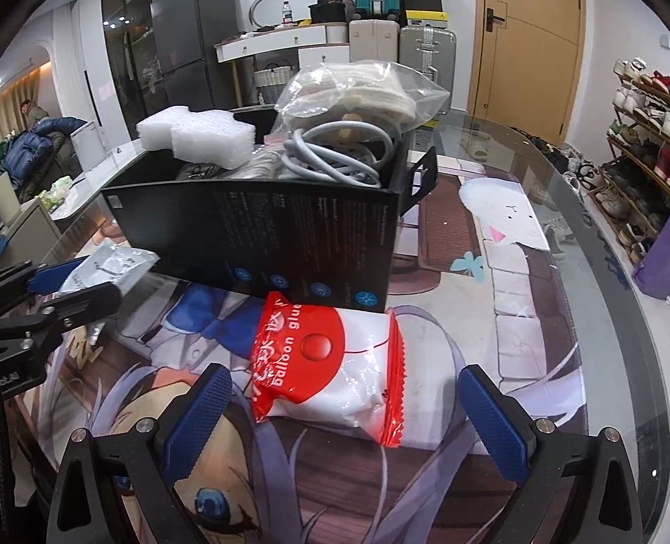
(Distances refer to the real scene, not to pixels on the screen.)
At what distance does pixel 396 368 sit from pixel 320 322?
36 millimetres

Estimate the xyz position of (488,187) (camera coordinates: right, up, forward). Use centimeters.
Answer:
(14.9, 8.5, 23.3)

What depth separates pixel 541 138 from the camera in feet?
5.453

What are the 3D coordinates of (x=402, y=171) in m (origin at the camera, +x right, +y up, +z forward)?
(0.025, 0.037, 0.095)

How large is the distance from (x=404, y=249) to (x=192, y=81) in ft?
7.862

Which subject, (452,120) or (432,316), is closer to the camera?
(432,316)

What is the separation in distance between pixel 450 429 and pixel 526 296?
99 millimetres

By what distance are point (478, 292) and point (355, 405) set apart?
4.04 inches

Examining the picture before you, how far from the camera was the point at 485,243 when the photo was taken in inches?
6.92

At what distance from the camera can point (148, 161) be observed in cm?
15.4

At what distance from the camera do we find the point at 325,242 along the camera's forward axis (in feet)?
0.355

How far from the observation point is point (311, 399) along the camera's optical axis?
3.59 inches

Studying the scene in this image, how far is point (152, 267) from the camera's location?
6.63 inches

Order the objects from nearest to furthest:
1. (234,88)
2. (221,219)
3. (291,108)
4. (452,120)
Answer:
(291,108) < (221,219) < (452,120) < (234,88)

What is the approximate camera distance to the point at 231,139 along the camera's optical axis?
0.135 m

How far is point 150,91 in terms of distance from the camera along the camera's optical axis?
5.715ft

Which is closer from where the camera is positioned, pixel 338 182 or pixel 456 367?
pixel 338 182

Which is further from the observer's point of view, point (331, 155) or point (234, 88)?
point (234, 88)

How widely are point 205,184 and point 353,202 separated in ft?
0.203

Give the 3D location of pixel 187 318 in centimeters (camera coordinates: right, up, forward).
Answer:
(-8.6, -2.6, 14.4)

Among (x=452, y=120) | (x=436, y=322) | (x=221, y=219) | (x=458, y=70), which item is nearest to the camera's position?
(x=221, y=219)

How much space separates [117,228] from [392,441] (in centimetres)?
31.0

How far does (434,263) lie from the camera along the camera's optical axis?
164 millimetres
